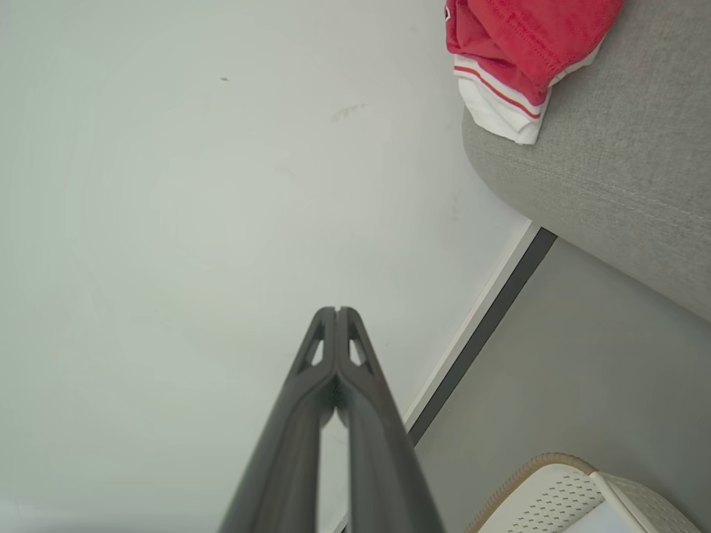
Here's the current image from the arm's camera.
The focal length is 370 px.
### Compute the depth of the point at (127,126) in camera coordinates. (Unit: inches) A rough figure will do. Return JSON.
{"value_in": 19}

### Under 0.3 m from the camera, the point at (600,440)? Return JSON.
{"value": false}

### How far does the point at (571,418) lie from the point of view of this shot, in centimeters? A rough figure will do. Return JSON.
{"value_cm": 53}

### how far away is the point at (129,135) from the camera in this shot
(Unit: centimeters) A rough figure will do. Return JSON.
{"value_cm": 49}

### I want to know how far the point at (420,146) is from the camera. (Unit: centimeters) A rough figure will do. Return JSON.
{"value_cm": 56}

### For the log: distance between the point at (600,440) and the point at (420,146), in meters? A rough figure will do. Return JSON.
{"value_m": 0.49}

